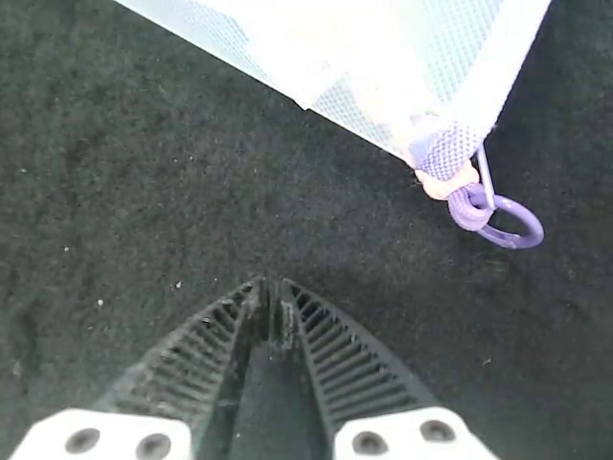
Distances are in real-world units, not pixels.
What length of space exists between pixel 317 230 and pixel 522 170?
70mm

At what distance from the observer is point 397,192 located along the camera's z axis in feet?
0.466

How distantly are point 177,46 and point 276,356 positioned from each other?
0.341 ft

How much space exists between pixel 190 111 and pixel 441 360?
0.114 meters

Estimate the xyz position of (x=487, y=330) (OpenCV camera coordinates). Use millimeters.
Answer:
(59, 34, 140)

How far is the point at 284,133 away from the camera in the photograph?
14.3 cm

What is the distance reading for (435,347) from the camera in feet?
0.457

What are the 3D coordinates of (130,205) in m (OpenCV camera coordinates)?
(-0.055, -0.006, 0.140)

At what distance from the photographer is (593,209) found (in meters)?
0.143

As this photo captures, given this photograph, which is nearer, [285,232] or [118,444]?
[118,444]

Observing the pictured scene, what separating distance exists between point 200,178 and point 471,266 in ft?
0.302

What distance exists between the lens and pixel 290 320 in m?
0.114

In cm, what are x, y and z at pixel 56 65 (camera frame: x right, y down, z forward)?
(-8.0, -5.2, 14.3)

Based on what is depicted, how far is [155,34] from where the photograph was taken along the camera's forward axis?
5.68 inches

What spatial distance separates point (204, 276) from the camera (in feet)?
0.456

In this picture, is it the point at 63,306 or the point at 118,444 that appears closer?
the point at 118,444

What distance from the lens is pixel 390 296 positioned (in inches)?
5.50

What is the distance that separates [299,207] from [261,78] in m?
0.043

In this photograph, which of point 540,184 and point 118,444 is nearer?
point 118,444

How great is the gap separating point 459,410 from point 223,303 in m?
0.084

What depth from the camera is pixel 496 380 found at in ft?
0.455
